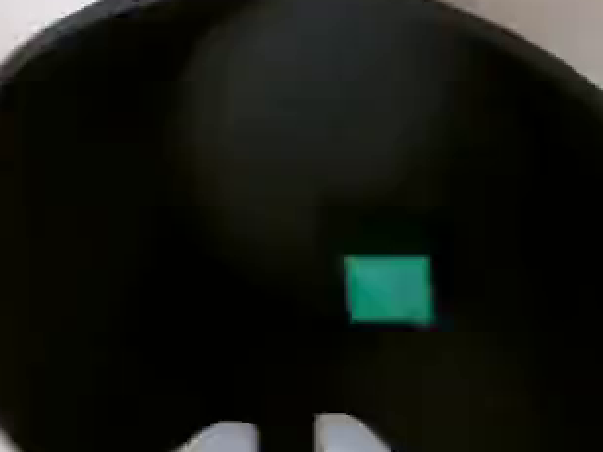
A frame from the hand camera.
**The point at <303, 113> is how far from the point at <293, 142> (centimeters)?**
1.0 cm

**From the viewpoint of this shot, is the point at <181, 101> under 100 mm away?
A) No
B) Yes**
A

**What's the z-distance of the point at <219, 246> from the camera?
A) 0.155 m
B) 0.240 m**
B

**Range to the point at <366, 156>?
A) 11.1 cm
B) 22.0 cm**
B

